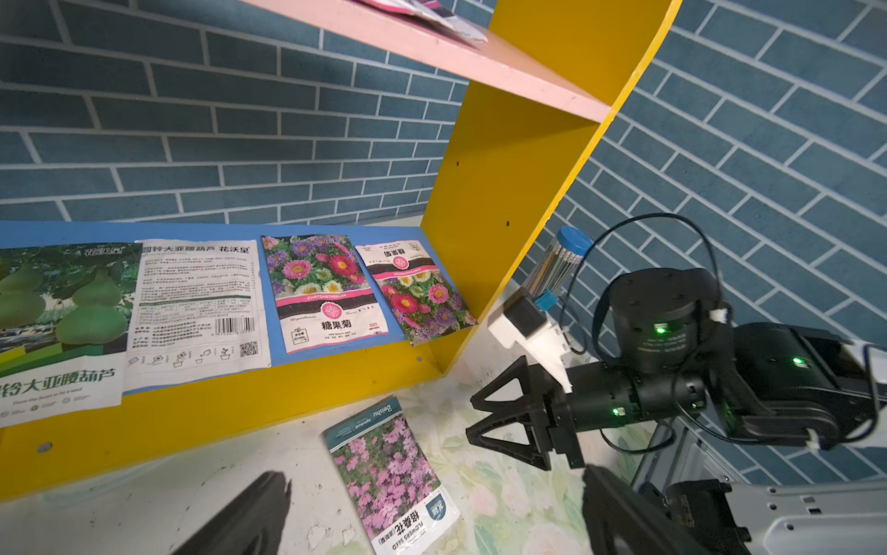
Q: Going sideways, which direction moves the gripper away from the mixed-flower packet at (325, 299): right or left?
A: right
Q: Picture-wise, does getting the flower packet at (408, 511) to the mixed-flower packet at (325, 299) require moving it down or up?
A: up
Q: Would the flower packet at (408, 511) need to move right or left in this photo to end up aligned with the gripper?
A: right
